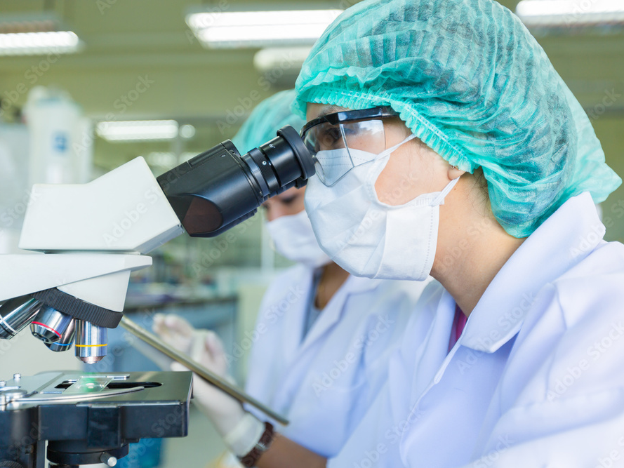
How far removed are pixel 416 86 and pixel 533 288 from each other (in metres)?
0.37

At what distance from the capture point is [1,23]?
136 inches

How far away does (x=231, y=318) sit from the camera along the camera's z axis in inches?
169

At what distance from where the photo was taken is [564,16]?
3.32 m

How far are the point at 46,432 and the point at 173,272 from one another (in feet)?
13.0

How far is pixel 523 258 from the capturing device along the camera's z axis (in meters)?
0.81

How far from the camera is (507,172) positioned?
32.8 inches

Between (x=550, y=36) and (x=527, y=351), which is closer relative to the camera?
(x=527, y=351)

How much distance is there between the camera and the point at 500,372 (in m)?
0.84

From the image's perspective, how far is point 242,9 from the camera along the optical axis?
128 inches

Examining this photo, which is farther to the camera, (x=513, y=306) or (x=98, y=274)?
(x=513, y=306)

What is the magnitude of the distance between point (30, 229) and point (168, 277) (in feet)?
12.5

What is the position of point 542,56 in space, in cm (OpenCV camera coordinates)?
(38, -29, 83)

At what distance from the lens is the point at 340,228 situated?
911 mm

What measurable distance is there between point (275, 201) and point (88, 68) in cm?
478

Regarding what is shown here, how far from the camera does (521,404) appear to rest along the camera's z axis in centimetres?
63

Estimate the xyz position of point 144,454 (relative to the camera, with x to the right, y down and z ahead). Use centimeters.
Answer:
(-88, 116, 261)

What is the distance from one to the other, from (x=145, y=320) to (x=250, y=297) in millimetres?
1824

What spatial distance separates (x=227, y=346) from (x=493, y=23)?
154 inches

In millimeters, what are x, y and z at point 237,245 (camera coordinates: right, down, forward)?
(-825, 125, 5549)

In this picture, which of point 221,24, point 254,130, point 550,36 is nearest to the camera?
point 254,130

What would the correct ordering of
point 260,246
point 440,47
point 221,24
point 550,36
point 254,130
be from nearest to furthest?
1. point 440,47
2. point 254,130
3. point 221,24
4. point 550,36
5. point 260,246

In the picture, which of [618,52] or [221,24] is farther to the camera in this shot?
[618,52]
